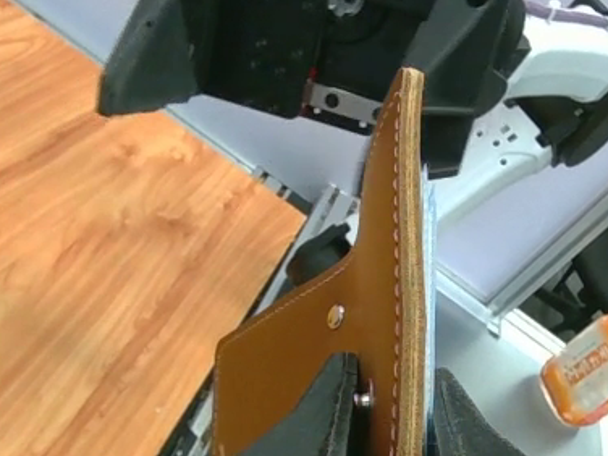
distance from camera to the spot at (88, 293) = 64 cm.
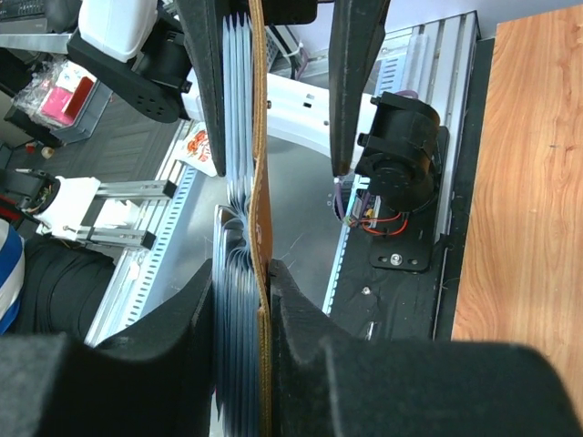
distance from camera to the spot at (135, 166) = 253 cm.
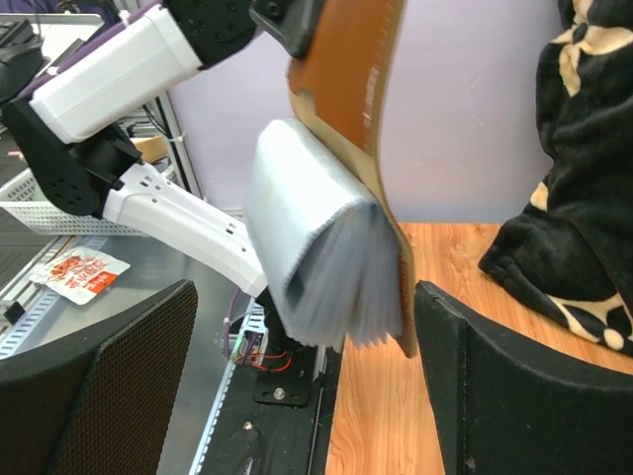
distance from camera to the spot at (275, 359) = 56 cm.
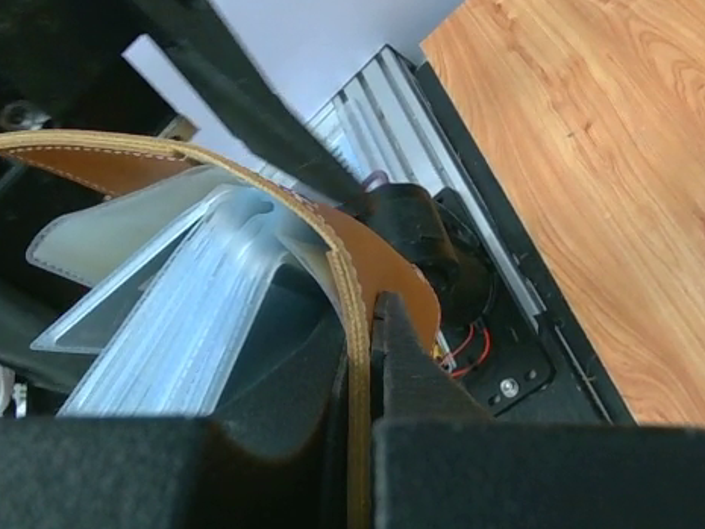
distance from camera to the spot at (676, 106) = 46 cm.
